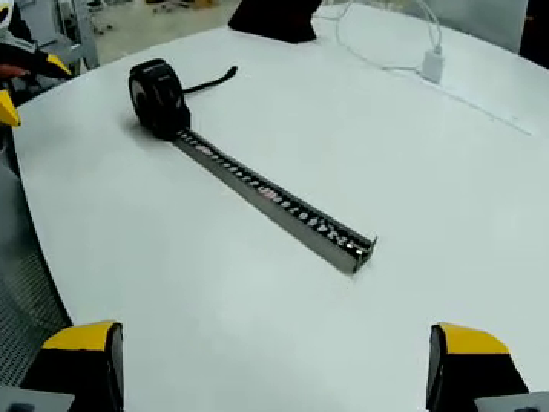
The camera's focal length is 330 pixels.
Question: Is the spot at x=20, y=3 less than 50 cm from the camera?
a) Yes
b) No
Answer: b

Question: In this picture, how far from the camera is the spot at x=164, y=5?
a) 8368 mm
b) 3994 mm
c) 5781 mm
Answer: b

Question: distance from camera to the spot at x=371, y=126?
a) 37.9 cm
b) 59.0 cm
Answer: a

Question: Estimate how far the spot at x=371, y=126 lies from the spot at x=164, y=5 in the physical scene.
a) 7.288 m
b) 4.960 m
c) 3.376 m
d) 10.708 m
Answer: b

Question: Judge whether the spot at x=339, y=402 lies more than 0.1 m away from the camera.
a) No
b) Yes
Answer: b

